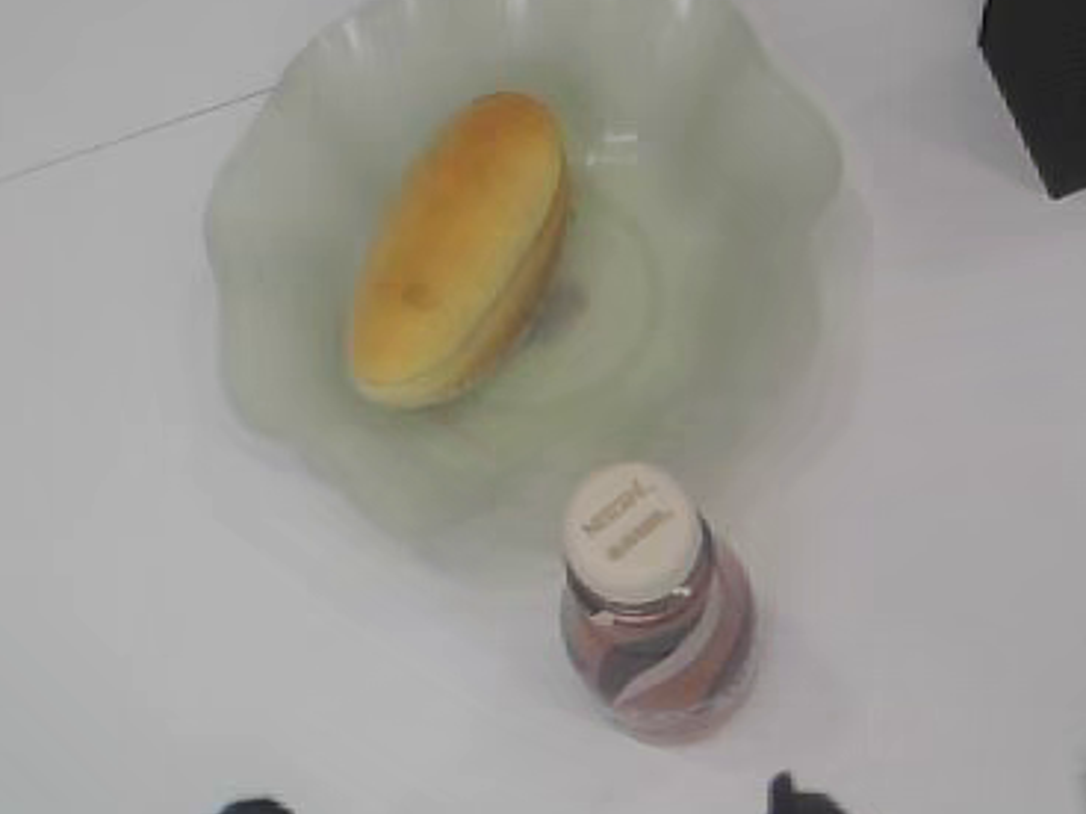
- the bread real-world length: 12 cm
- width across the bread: 6 cm
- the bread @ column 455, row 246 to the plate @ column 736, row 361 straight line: 10 cm
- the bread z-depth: 48 cm
